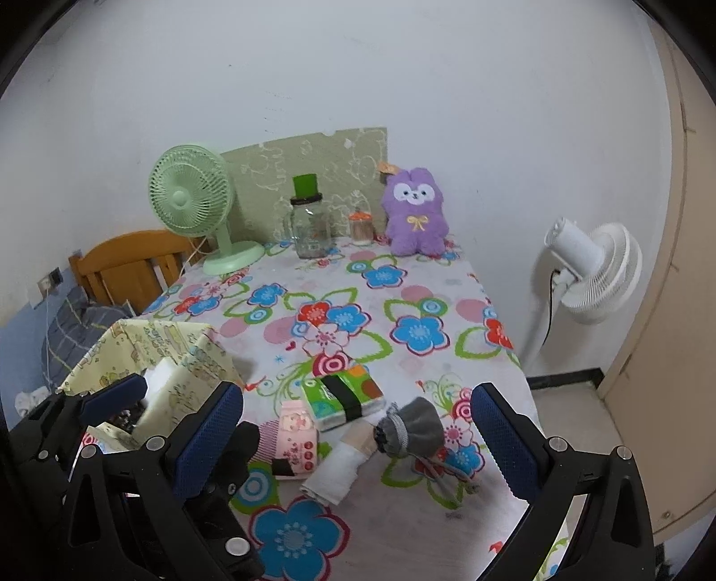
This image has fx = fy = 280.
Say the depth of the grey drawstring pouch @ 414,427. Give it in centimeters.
Roughly 21.5 cm from the viewpoint.
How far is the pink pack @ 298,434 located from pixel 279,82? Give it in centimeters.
Estimated: 74.3 cm.
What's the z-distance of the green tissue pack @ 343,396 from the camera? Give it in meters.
Its depth is about 0.260 m.
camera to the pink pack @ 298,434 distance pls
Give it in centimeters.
24.4 cm, roughly.
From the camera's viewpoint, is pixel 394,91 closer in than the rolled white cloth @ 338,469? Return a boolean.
false
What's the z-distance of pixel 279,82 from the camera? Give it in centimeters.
Roughly 49.9 cm from the viewpoint.
